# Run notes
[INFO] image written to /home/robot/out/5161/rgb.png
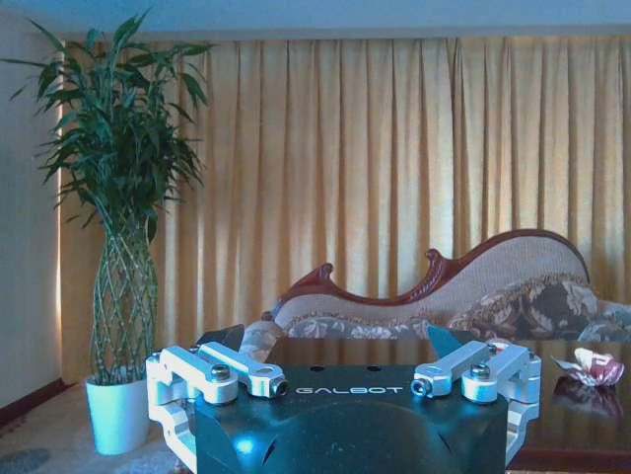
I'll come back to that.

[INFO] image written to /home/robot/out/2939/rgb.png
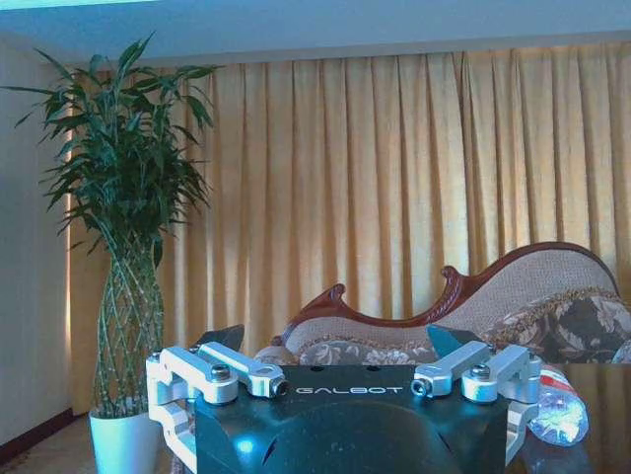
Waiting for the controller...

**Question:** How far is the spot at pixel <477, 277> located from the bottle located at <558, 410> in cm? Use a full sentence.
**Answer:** The actual distance between the spot at pixel <477, 277> and the bottle located at <558, 410> is close to 158 cm.

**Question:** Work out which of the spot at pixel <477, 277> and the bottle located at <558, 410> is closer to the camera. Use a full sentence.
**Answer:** When the spot at pixel <477, 277> and the bottle located at <558, 410> are compared by distance to the camera, the closer is the bottle located at <558, 410>.

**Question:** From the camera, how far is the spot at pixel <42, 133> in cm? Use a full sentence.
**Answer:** In camera coordinates, the spot at pixel <42, 133> has a depth of 240 cm.

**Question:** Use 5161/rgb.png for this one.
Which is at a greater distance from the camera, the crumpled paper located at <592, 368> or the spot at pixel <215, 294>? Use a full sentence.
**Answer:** Seen from the camera, of the crumpled paper located at <592, 368> and the spot at pixel <215, 294> the further one is the spot at pixel <215, 294>.

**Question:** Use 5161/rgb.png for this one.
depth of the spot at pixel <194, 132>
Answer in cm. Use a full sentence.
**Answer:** The distance between the lens and the spot at pixel <194, 132> is 260 cm.

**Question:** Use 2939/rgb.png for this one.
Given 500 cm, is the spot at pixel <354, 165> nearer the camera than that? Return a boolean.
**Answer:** True

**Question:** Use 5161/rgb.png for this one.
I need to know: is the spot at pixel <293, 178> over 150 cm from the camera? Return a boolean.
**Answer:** True

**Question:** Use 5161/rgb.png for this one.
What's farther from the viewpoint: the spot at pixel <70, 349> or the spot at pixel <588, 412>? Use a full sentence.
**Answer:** Of the spot at pixel <70, 349> and the spot at pixel <588, 412>, the one with the larger depth is the spot at pixel <70, 349>.

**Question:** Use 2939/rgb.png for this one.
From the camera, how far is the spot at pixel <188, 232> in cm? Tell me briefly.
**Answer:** The depth of the spot at pixel <188, 232> is 258 cm.

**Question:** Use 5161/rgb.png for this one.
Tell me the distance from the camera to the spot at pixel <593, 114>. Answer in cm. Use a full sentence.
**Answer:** As far as I can tell, the spot at pixel <593, 114> is 255 cm from the camera.

